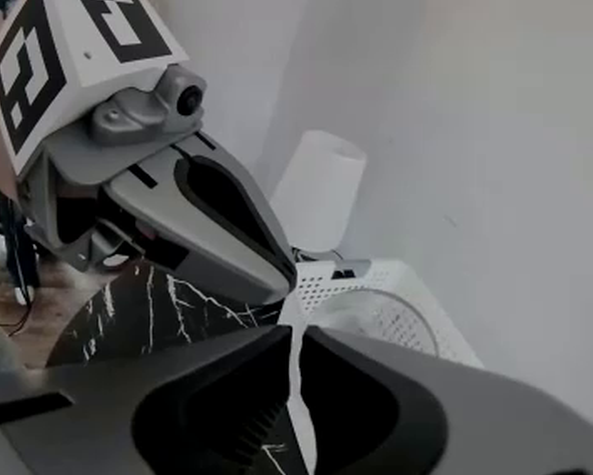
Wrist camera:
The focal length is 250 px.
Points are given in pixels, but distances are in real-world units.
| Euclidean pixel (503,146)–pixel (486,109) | 9.3 cm. |
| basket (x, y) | (411,290) |
